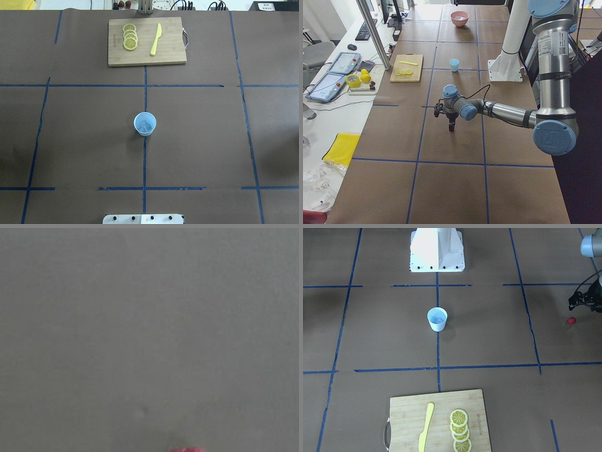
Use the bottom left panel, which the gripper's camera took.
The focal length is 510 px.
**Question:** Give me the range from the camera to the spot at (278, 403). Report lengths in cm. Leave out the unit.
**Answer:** 21.5

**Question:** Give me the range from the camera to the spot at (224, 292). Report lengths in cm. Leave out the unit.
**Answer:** 21.5

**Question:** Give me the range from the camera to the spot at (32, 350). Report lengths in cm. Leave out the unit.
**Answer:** 21.2

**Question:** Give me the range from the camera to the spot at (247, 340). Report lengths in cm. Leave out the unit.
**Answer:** 21.5

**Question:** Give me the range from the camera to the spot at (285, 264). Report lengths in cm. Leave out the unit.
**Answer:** 21.6

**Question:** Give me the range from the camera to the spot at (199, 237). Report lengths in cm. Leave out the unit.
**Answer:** 21.5

